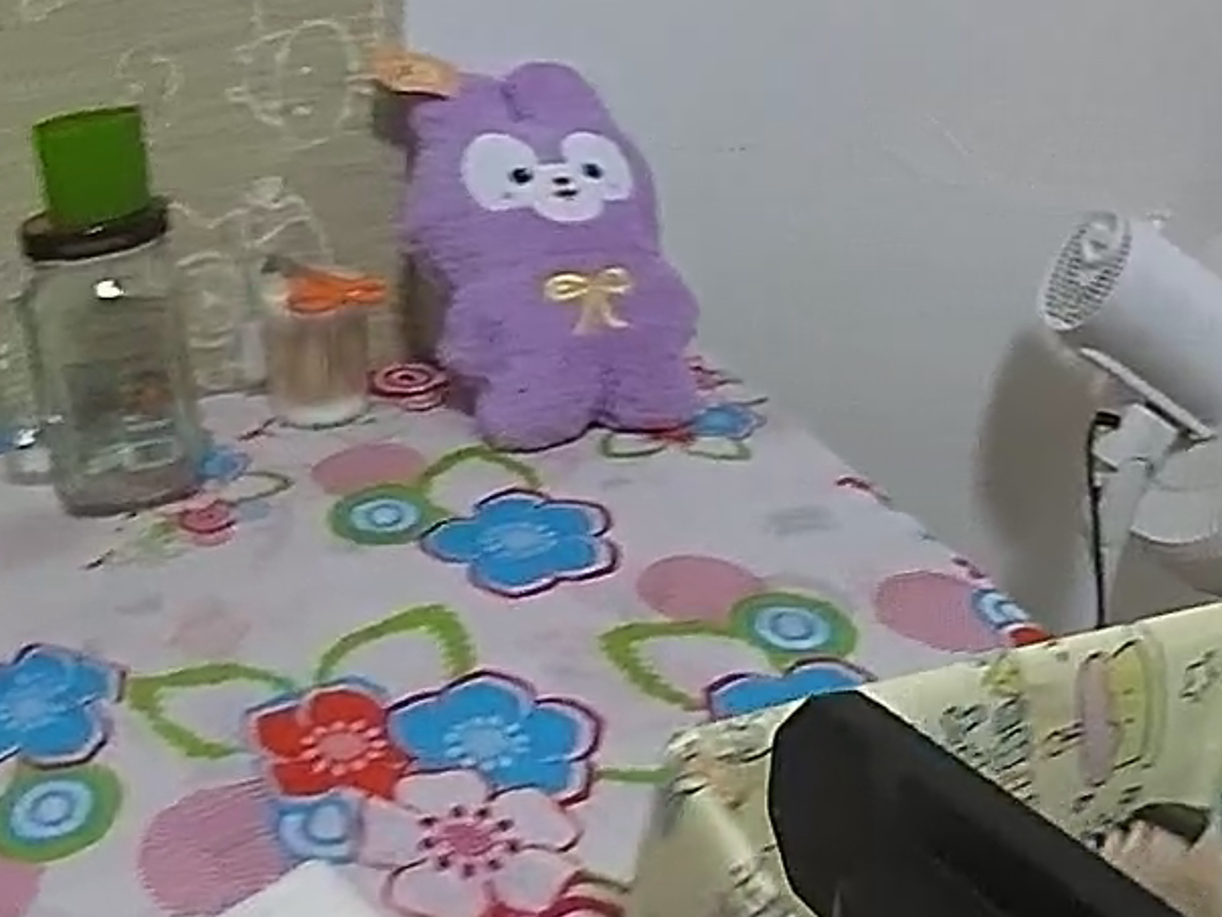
**in the image, relative to the small jar at (318, 349), is the purple plush bunny at (555, 260) left or right?**
Right

**is the purple plush bunny at (555, 260) too wide for a gripper opening of 5.3 centimetres?**
Yes

